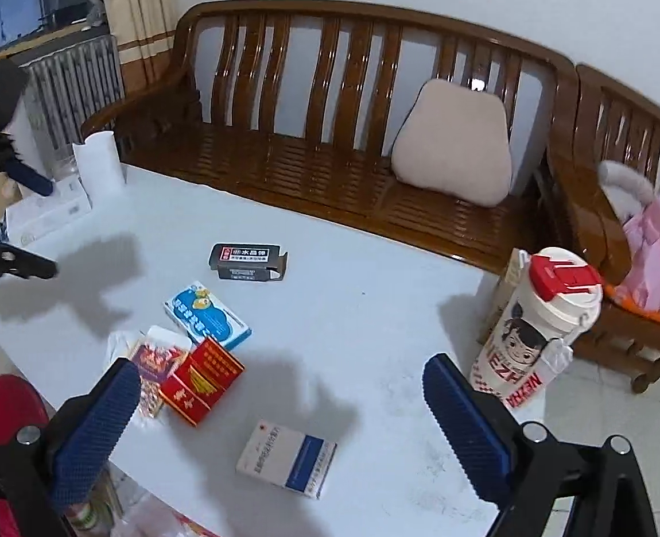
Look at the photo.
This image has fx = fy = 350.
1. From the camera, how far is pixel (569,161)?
93.3 centimetres.
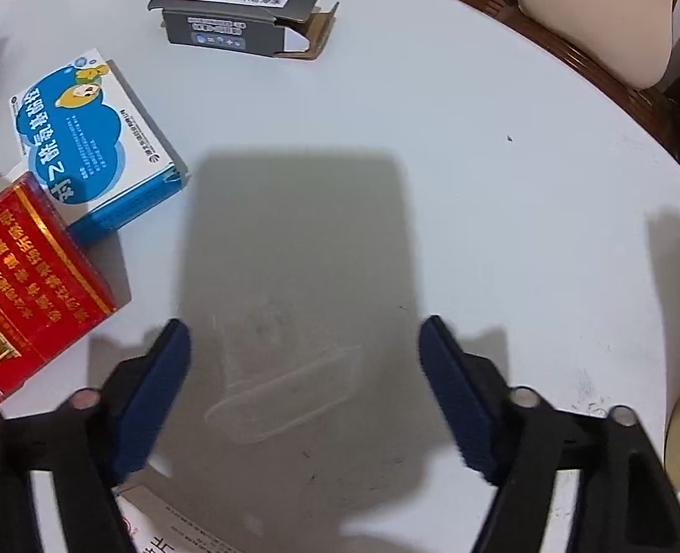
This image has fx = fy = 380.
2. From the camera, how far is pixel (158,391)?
8.5 centimetres.
